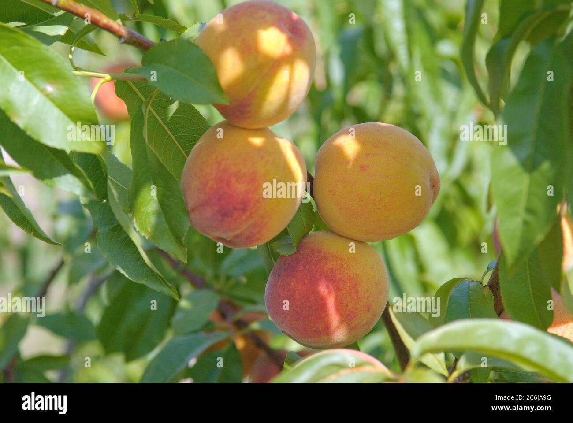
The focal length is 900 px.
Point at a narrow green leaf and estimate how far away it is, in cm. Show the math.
Location: (335, 369)
Edges: (272, 380), (384, 367)
Span in pixels = √((384 - 272)² + (380 - 367)²) = 113 px
Real span ≈ 5.6 cm
Distance from the camera = focal length × real span / span in pixels = 900 × 5.6 / 113 = 44.6 cm
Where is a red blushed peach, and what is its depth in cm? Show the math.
Location: (242, 185)
Edges: (202, 233), (280, 138)
Span in pixels = √((280 - 202)² + (233 - 138)²) = 123 px
Real span ≈ 7.0 cm
Distance from the camera = focal length × real span / span in pixels = 900 × 7.0 / 123 = 51.2 cm
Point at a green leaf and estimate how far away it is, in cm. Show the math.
Location: (151, 171)
Edges: (148, 83), (165, 250)
Span in pixels = √((165 - 148)² + (250 - 83)²) = 168 px
Real span ≈ 9.6 cm
Distance from the camera = focal length × real span / span in pixels = 900 × 9.6 / 168 = 51.4 cm
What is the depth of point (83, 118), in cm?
46.8
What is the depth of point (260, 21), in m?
0.50
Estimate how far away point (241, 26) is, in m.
0.49
